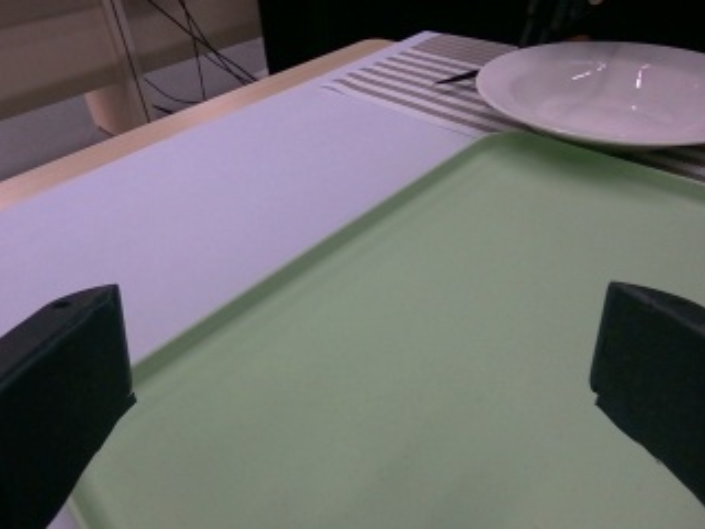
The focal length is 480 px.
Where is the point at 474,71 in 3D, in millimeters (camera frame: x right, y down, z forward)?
(133, -211, 531)

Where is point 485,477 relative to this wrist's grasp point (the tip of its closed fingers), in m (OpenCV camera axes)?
(0.051, 0.078, 0.081)

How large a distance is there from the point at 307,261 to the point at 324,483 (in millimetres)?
134

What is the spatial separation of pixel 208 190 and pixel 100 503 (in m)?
0.240

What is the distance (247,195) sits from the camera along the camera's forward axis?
36.2cm

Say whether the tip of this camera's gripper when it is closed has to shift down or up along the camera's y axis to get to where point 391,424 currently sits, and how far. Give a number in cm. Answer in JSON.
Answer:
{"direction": "down", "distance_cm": 6.3}

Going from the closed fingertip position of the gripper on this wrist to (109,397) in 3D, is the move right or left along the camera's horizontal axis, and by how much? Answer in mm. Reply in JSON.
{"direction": "left", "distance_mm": 43}

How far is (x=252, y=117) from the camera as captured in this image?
1.536 feet

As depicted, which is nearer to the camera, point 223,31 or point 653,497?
point 653,497

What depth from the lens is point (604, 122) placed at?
414mm

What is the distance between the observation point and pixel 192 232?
0.328m

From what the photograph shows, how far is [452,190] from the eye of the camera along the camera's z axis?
35.3 cm

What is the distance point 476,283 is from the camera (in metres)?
0.281

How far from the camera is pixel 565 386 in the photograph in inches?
8.91

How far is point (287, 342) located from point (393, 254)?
92 millimetres

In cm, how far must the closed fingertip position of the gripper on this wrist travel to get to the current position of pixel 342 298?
15.9

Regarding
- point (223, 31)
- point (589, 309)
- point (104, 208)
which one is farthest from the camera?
point (223, 31)

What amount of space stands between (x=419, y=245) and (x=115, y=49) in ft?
3.984

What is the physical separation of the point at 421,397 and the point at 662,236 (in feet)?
0.636

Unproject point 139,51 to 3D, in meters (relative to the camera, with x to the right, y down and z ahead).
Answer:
(-0.567, -0.567, 1.234)

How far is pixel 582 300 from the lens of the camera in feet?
0.878

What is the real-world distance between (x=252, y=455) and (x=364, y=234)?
0.527 ft

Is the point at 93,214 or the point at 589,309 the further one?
the point at 93,214

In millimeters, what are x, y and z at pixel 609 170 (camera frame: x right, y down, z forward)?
(185, -68, 358)

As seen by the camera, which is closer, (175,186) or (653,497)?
(653,497)

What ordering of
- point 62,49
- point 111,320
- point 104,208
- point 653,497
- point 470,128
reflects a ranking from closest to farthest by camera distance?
point 111,320 < point 653,497 < point 104,208 < point 470,128 < point 62,49

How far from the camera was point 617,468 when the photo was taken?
0.646 ft
